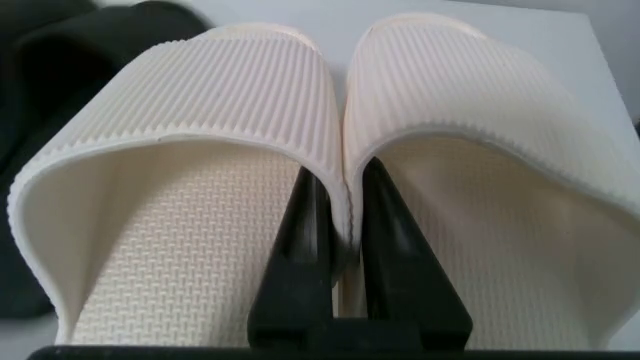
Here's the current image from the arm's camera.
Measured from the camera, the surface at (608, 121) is 28.4 centimetres away.
